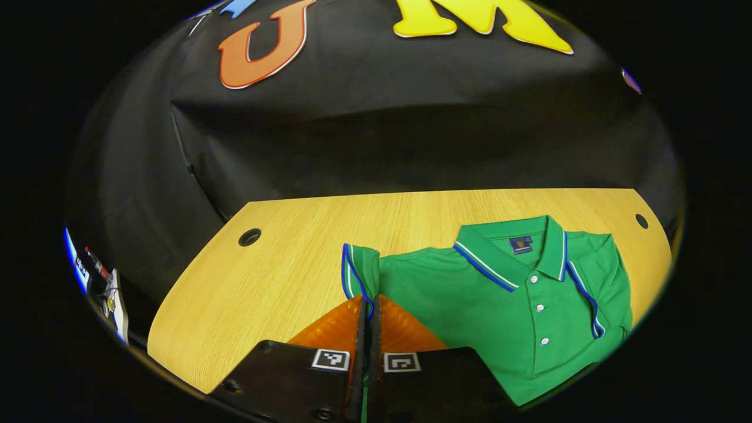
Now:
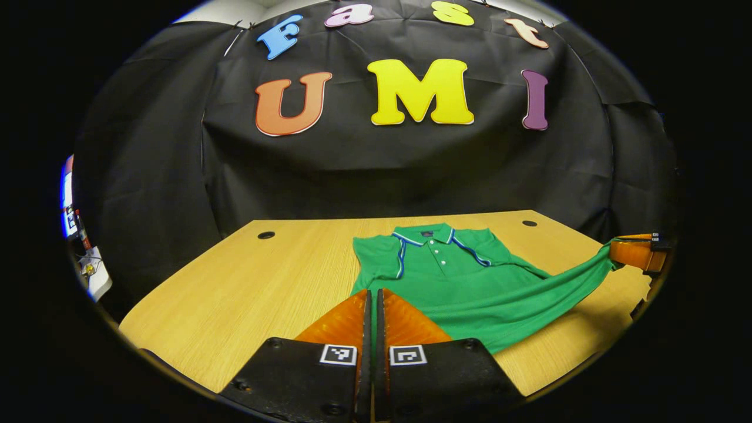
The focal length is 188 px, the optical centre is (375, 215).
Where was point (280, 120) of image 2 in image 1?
[249, 65]
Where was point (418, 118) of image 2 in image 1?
[482, 29]
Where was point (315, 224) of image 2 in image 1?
[322, 213]
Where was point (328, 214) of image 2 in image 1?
[348, 185]
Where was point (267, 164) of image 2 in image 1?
[247, 128]
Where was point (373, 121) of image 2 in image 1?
[398, 32]
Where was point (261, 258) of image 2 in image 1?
[236, 297]
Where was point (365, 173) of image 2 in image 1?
[401, 114]
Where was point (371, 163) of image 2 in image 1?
[409, 94]
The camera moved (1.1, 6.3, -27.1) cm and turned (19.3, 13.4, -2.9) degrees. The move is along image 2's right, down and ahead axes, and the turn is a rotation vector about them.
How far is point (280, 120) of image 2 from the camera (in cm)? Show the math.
Match in image 1: (249, 65)
Lens distortion: too large to triangulate
Depth by eye ~ 54.1 cm
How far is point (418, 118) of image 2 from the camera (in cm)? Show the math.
Match in image 1: (482, 29)
Lens distortion: too large to triangulate
Depth by eye ~ 53.2 cm
